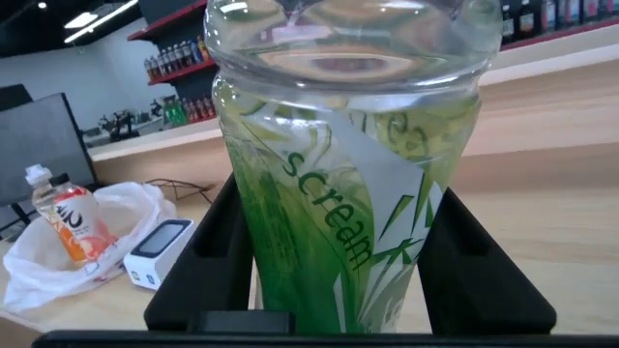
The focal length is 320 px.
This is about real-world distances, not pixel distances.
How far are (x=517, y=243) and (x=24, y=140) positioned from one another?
4.498 feet

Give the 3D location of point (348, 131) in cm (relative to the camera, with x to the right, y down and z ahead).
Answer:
(0.9, -0.9, 6.9)

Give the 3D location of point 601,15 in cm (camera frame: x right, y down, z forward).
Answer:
(129.9, -70.7, 141.0)

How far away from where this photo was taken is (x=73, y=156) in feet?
3.313

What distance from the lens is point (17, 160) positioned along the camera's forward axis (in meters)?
1.054

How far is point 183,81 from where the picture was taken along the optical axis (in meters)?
2.483

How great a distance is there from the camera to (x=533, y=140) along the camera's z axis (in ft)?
1.780

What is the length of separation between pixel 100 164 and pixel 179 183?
0.418m

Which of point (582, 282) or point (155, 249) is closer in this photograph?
point (582, 282)

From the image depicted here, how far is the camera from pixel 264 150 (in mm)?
73

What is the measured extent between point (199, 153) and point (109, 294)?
18.55 inches

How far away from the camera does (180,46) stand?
228.6cm

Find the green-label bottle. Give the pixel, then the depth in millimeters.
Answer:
(338,193), 74 millimeters

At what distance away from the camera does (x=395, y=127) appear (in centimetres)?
7.0

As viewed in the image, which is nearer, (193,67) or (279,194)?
(279,194)

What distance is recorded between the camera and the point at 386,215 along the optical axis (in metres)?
0.079

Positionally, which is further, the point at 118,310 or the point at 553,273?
the point at 118,310
